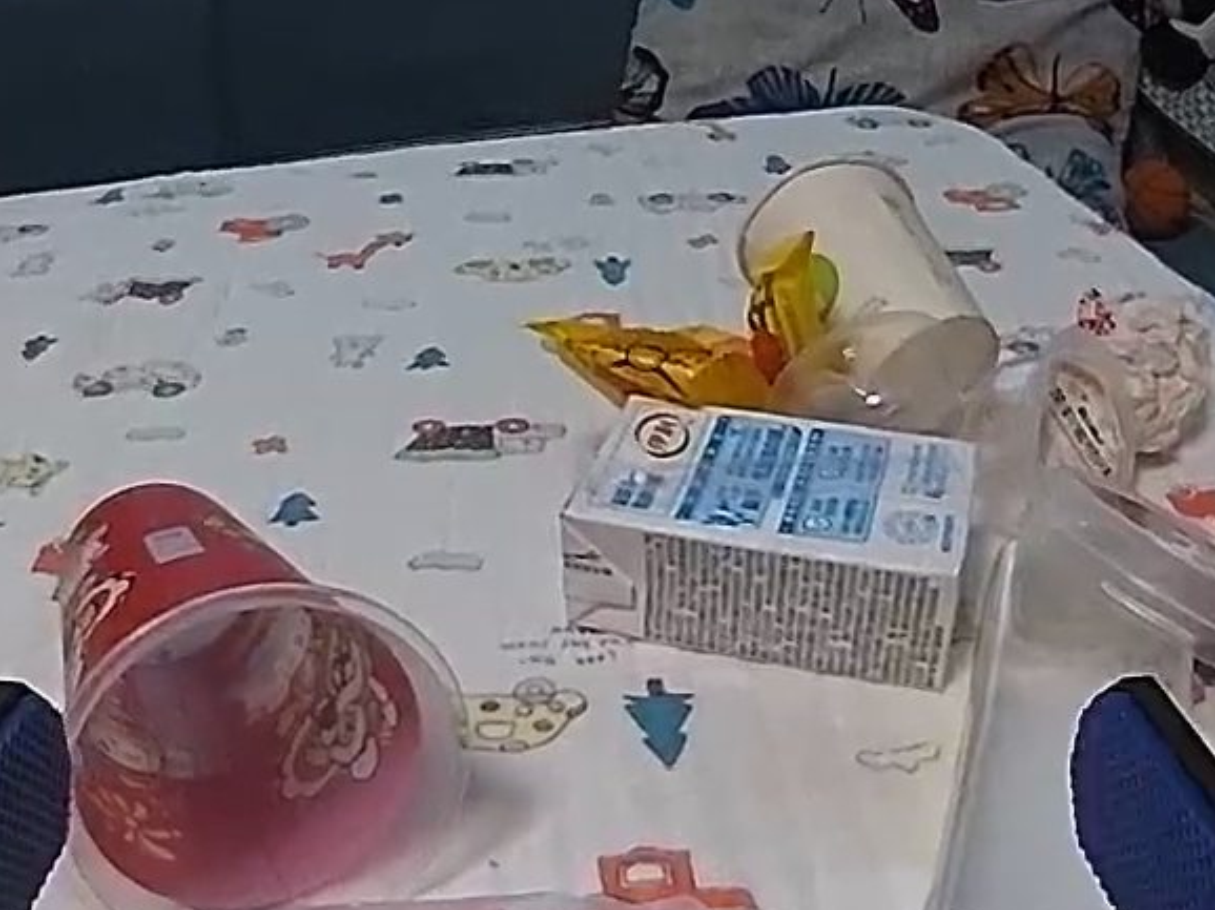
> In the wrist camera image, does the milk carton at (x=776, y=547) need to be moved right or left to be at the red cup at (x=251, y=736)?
Left.
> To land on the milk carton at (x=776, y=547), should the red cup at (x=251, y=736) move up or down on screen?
Up.
